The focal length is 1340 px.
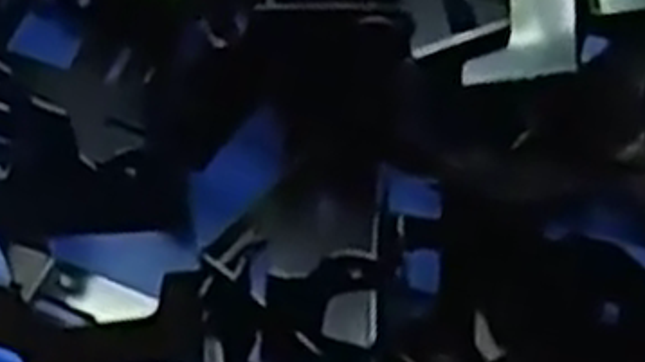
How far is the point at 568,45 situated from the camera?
30.6 cm

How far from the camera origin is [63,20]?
38.1cm

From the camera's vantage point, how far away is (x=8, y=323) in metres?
0.280

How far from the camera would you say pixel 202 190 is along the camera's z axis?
34.5 cm

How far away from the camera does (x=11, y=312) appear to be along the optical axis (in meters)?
0.280
